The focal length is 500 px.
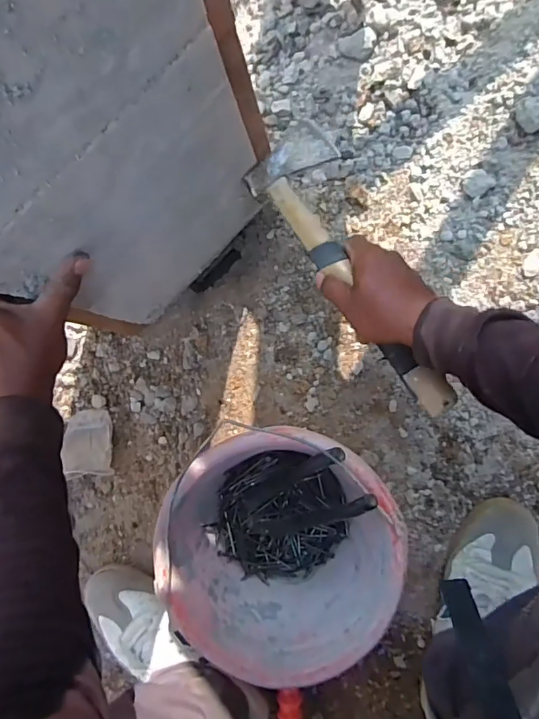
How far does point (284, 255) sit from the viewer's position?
2.196ft

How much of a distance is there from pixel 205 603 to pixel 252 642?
6.4 cm

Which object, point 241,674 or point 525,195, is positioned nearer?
point 241,674

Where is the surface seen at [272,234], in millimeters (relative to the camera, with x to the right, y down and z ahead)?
(4, -172, 689)

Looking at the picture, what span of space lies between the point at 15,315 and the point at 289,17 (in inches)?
21.71

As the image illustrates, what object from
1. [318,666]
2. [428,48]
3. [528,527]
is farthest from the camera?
[428,48]

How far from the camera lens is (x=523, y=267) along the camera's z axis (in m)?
0.59

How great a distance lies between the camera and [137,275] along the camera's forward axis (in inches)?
21.28

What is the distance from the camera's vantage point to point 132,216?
1.425 feet

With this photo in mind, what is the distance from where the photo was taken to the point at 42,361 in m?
0.42

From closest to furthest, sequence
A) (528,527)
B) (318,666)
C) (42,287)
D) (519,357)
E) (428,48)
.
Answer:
1. (519,357)
2. (42,287)
3. (318,666)
4. (528,527)
5. (428,48)

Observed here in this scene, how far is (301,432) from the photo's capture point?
1.600 ft

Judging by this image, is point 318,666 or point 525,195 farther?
point 525,195

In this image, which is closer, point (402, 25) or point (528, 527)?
point (528, 527)

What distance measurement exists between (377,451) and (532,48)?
1.724 feet

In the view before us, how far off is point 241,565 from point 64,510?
28.0 cm

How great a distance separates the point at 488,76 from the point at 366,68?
5.99 inches

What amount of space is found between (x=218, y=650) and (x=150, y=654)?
16.1cm

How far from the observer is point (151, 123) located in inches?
13.75

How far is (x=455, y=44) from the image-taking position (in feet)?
2.12

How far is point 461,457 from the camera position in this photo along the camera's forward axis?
60.7 cm

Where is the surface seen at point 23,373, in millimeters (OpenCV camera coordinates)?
(-203, 11, 411)

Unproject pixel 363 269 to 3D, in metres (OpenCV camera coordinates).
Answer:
(0.085, -0.082, 0.453)
